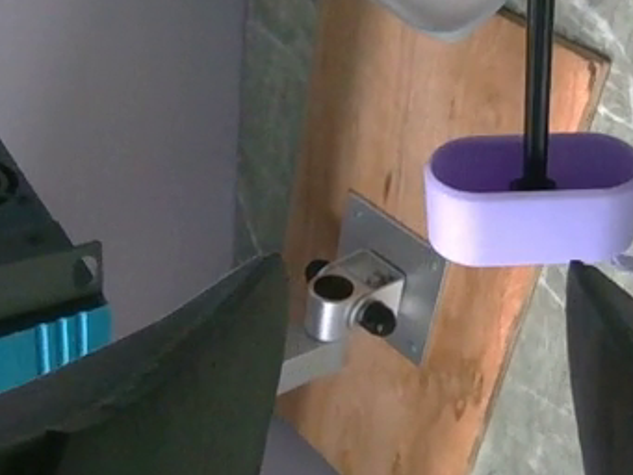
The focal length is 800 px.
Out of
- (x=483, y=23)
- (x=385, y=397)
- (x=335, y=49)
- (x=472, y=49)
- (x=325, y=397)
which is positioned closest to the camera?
(x=483, y=23)

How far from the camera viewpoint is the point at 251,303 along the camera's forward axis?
0.126 m

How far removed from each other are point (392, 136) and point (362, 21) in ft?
0.262

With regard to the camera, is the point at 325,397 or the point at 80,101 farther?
the point at 325,397

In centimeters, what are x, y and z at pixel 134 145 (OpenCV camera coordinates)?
(-13.7, -7.3, 65.4)

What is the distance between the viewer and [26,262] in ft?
0.810

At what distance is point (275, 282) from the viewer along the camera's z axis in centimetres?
14.0

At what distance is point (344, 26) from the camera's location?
1.805 ft

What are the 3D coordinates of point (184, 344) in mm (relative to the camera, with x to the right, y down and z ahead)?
(-16, 13, 104)

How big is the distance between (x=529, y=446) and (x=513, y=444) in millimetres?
15

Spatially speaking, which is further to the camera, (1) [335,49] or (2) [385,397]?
(2) [385,397]

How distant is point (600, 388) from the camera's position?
0.353 feet

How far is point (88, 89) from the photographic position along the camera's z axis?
1.984 ft

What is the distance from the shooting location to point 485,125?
1.576 ft

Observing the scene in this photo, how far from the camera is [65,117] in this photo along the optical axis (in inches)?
23.78

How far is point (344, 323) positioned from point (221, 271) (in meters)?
0.255

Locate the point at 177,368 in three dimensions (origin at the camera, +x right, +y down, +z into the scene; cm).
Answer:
(-1.5, 1.5, 9.7)

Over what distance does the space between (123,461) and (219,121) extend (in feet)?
2.057

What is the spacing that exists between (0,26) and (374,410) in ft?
1.264

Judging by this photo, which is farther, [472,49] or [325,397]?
[325,397]

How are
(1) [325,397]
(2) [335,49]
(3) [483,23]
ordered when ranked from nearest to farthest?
(3) [483,23], (2) [335,49], (1) [325,397]

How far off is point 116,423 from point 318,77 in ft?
1.721

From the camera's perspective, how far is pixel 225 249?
0.775 metres
